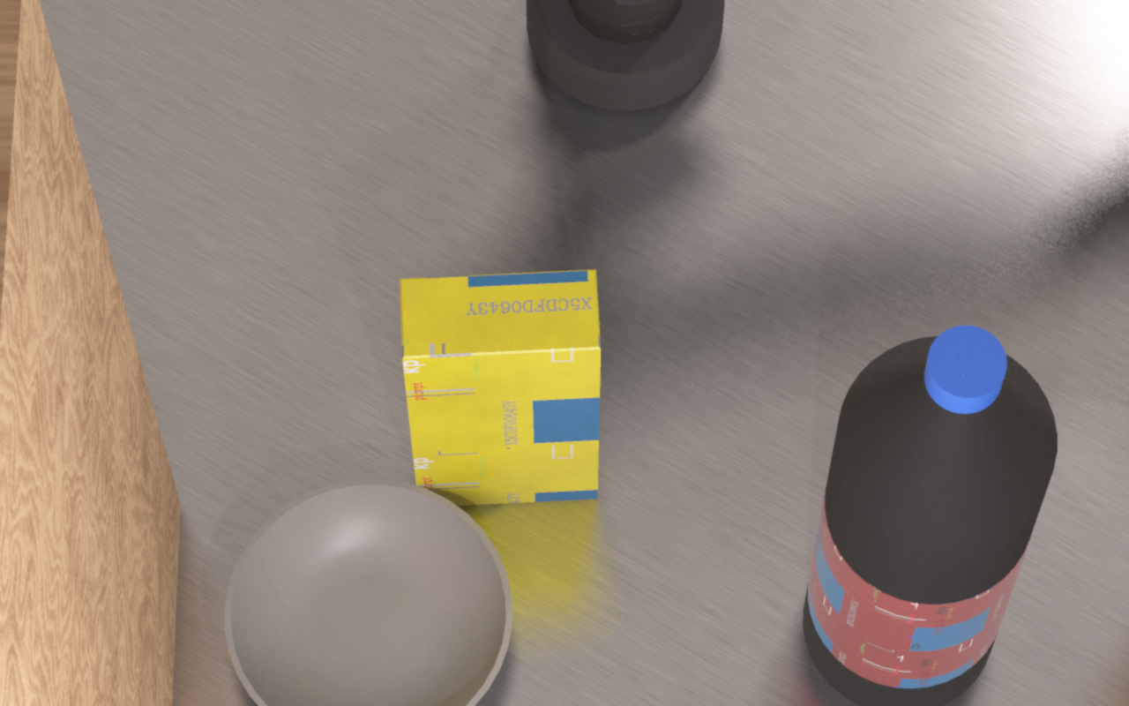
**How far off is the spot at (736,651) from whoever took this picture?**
1.66m

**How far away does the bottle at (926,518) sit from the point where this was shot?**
1.43m

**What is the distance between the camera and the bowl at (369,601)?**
1.67m

